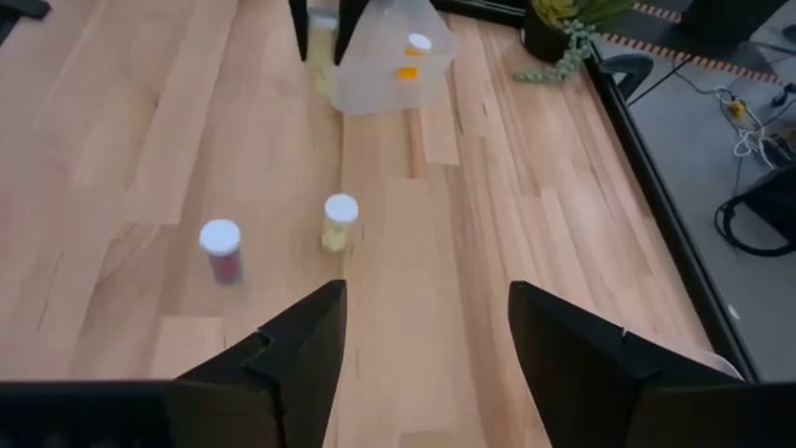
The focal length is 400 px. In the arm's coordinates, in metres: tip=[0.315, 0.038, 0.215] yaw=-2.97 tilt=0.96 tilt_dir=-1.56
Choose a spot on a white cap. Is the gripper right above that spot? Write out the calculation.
White cap: pixel (219, 235)
Going straight down, the gripper lands at: (338, 420)
Gap right in the picture: about -0.099 m
Gap up in the picture: about 0.104 m
Picture right, in the arm's axes = (cos(yaw), sin(yaw)) = (cos(-2.97), sin(-2.97)) = (-0.985, -0.171)
Picture up, in the arm's axes = (-sin(yaw), cos(yaw)) = (0.171, -0.985)
Move = gap right * picture right + gap up * picture up = -0.099 * (-0.985, -0.171) + 0.104 * (0.171, -0.985) = (0.115, -0.086) m
Goal = tip + move = (0.315, 0.038) + (0.115, -0.086) = (0.430, -0.048) m
Length of the move = sqrt(0.115^2 + (-0.086)^2) = 0.144 m
Lined up (within 0.02 m)? 0.144 >= 0.02, so no
